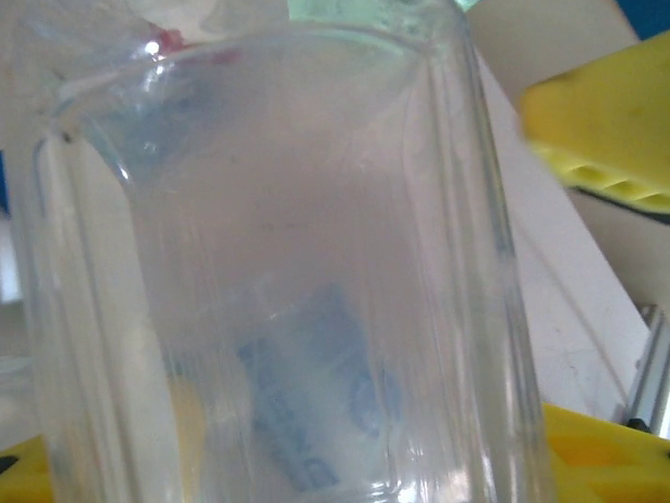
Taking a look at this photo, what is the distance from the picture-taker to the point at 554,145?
0.401 ft

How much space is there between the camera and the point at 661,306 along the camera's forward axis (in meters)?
0.56

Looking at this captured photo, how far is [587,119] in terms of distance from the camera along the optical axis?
4.80 inches

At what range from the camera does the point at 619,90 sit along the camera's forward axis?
0.399 ft

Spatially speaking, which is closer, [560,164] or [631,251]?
[560,164]

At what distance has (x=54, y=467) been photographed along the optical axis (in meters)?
0.06

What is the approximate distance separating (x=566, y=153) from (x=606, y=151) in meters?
0.01

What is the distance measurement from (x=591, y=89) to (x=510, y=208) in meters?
0.33

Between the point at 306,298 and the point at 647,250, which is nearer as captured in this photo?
the point at 306,298

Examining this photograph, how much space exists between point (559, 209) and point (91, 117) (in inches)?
19.44

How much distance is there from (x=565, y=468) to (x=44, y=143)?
0.17 m

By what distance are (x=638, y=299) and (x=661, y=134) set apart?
1.852ft

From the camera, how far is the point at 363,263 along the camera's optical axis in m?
0.17

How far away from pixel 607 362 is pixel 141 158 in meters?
0.47

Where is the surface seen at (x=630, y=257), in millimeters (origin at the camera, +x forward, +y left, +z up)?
(561, -393, -9)

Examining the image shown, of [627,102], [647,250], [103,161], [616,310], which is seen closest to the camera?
[627,102]

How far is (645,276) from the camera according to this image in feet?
1.83

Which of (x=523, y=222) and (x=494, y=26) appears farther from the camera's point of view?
(x=494, y=26)

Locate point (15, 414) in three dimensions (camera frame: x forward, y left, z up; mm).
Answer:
(165, 125, -64)

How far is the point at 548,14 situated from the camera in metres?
0.51

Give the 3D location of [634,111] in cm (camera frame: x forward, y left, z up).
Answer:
(12.1, -8.6, 4.0)

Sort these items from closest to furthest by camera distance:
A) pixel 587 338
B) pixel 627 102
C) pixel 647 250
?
pixel 627 102
pixel 587 338
pixel 647 250

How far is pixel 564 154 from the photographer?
12.3cm
